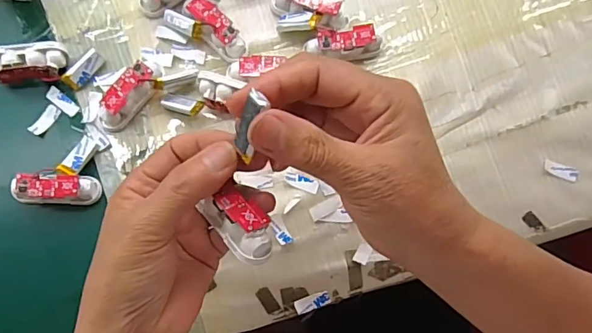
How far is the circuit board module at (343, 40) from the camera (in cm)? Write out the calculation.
Opposite edges: (305, 49), (381, 39)
True span ~ 5.9 cm
Span in the image = sqrt((381 - 305)**2 + (49 - 39)**2) = 77 px
Focal length ~ 470 px
Distance from the camera = focal length * true span / span in the image = 470 * 5.9 / 77 = 36.0 cm
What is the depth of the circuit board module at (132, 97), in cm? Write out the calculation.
Opposite edges: (154, 69), (101, 127)
True span ~ 5.9 cm
Span in the image = sqrt((154 - 101)**2 + (127 - 69)**2) = 79 px
Distance from the camera = focal length * true span / span in the image = 470 * 5.9 / 79 = 35.1 cm
